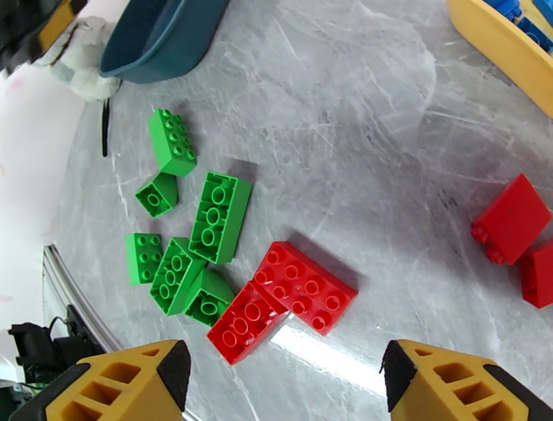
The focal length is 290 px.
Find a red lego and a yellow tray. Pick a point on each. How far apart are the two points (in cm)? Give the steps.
Red lego: at (306, 288), depth ≈ 17.4 cm
Yellow tray: at (496, 37), depth ≈ 10.7 cm
Offset across the image ≈ 18.6 cm
Depth offset = 17.4 - 10.7 = 6.7 cm
Total distance = √(offset across the image² + depth offset²) = √(18.6² + 6.7²) = 19.8 cm
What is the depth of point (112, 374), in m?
0.06
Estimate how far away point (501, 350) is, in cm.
12.9
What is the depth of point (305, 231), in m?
0.20
